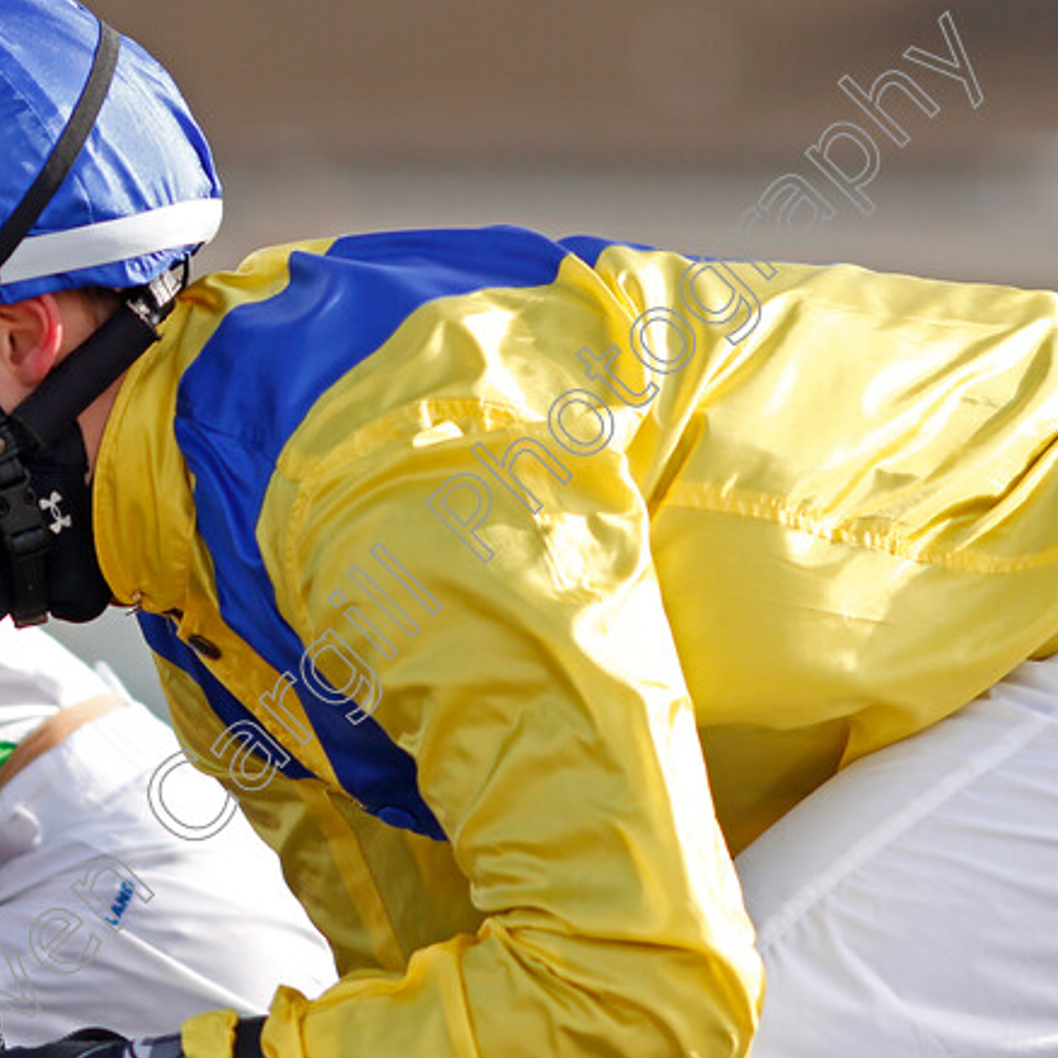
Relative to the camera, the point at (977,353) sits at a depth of 53.4 inches.
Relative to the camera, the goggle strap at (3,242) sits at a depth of 50.9 inches.
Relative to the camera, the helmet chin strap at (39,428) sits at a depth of 51.6 inches.
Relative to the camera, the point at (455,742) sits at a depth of 45.5 inches.
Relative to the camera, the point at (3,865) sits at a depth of 67.0 inches.
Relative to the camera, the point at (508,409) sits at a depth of 46.7 inches.
